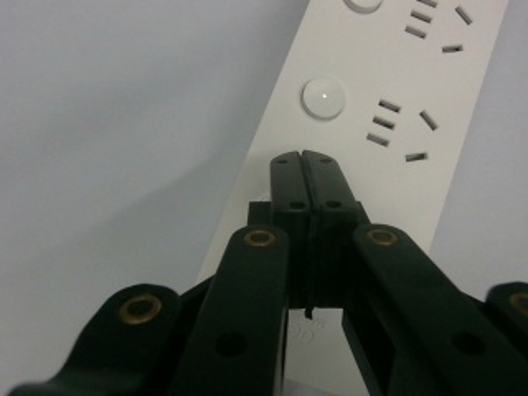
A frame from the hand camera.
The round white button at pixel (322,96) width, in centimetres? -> 1.5 centimetres
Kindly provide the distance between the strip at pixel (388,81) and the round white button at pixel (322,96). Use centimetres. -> 2.4 centimetres
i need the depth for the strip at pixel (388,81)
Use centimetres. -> 12.4 centimetres
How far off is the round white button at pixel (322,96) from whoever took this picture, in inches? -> 4.8 inches
